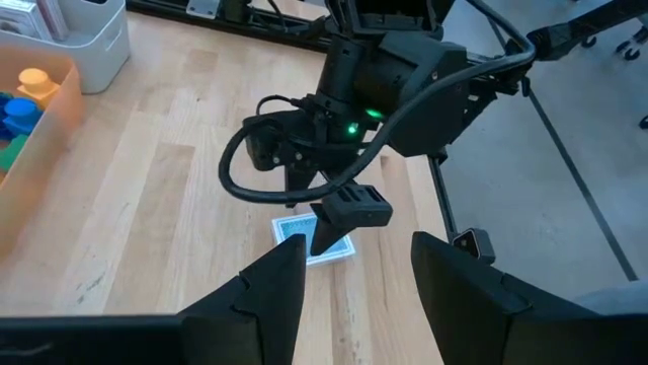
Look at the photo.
(1) fingertips—the orange bin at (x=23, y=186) distance? Answer in inches. A rough figure will do. Tell me briefly.
Solution: Close to 15 inches.
